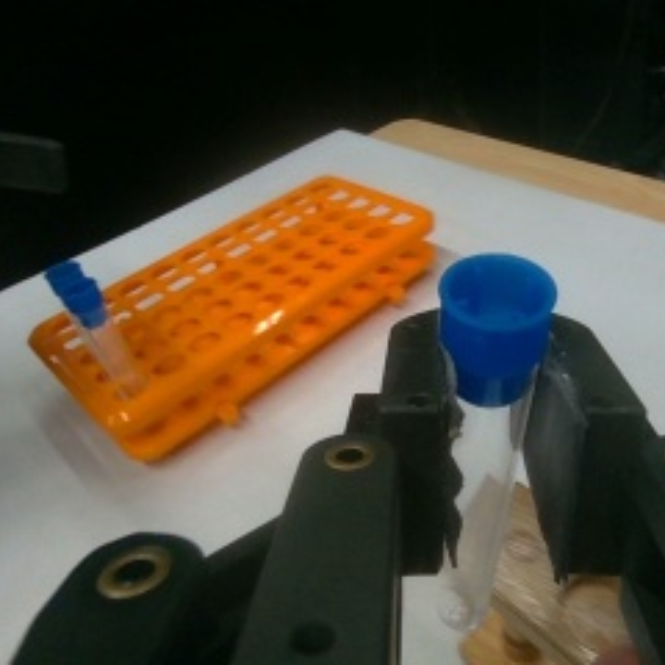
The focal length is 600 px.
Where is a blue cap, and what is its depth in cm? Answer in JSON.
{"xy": [497, 289], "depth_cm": 7.5}
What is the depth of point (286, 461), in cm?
32.4
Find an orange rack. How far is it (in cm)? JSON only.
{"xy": [225, 311], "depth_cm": 35.4}
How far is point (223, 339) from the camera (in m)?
0.33
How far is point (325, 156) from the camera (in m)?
0.63
